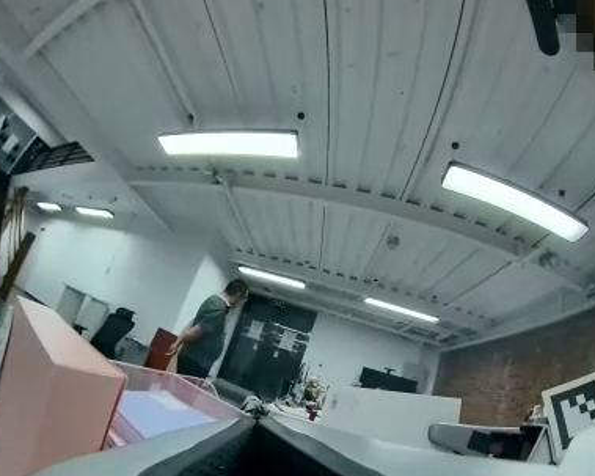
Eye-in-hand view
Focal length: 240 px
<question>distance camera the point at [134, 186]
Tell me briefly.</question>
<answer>Looks like 10 ft.</answer>
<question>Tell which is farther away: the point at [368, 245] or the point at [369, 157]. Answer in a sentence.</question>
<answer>The point at [368, 245] sits farther back.</answer>
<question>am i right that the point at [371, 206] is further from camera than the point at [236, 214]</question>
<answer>Nope.</answer>
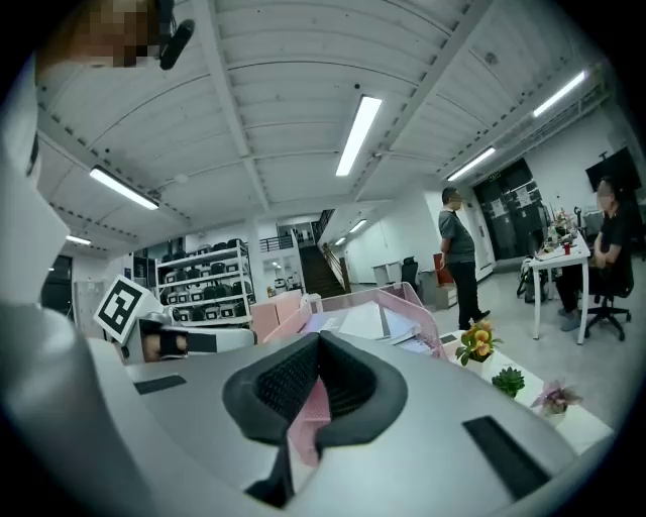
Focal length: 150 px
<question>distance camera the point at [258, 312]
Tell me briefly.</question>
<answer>Looks like 1 ft.</answer>
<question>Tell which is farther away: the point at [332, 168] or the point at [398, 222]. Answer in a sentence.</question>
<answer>The point at [398, 222] sits farther back.</answer>
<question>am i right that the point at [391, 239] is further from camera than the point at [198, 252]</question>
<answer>Yep.</answer>
